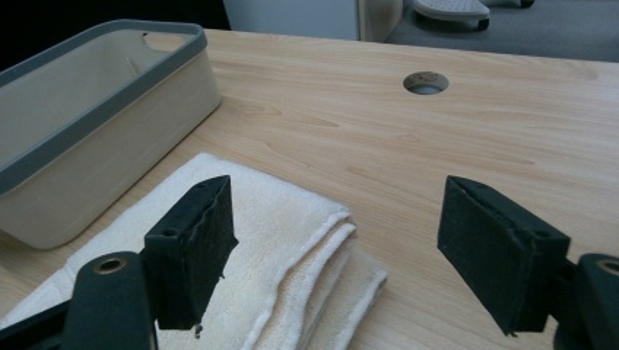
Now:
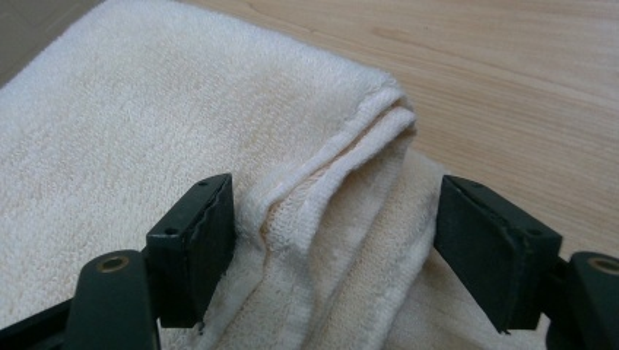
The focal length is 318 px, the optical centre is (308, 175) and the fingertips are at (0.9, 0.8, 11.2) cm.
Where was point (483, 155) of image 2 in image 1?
[408, 254]
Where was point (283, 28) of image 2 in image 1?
[290, 165]
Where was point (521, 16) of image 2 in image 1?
[438, 163]
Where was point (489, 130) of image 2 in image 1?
[413, 238]
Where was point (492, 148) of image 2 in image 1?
[414, 249]
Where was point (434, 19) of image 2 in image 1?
[385, 162]
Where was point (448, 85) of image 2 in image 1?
[391, 208]
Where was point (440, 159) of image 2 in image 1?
[382, 255]
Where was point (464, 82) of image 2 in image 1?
[401, 206]
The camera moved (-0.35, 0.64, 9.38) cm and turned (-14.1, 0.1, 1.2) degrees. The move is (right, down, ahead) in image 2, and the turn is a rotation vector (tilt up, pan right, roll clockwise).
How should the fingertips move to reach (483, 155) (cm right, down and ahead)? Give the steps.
Same point in image 1: (408, 254)
Lens distortion: small
Corrected for the turn = (408, 254) rotated by (14.1, -0.1, -1.2) degrees = (405, 172)
Disparity in x = 405 - 483 = -78 px
Pixels from centre = 405 - 308 = 97 px
Depth = (focal length × move right - pixels from centre × move ahead) / disparity = (318 × (-0.35) - 97 × 9.38) / (-78) = (-111.3 - 909.86) / (-78) = -1021.16 / (-78) = 13.1 cm
Right of the camera = (x - centre x) × depth / focal length = (483 - 308) × 13.1 / 318 = 7.2 cm
Down from the camera = (y - centre y) × depth / focal length = (155 - 175) × 13.1 / 318 = -0.8 cm
Offset = (right, down, depth) - fingertips = (7.2, -0.8, 13.1) - (0.9, 0.8, 11.2) = (6.3, -1.6, 1.9) cm
Is that point where the fingertips would close? no
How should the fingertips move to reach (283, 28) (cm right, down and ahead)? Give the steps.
Same point in image 1: (290, 165)
Lens distortion: small
Corrected for the turn = (290, 165) rotated by (14.1, -0.1, -1.2) degrees = (288, 85)
Disparity in y = 85 - 28 = 57 px
Pixels from centre = 85 - 175 = -90 px
Depth = (focal length × move down - pixels from centre × move ahead) / disparity = (318 × 0.64 - (-90) × 9.38) / 57 = (203.52 - (-844.2)) / 57 = 1047.72 / 57 = 18.4 cm
Right of the camera = (x - centre x) × depth / focal length = (283 - 308) × 18.4 / 318 = -1.4 cm
Down from the camera = (y - centre y) × depth / focal length = (28 - 175) × 18.4 / 318 = -8.5 cm
Offset = (right, down, depth) - fingertips = (-1.4, -8.5, 18.4) - (0.9, 0.8, 11.2) = (-2.3, -9.3, 7.2) cm
Is that point where the fingertips would close? no
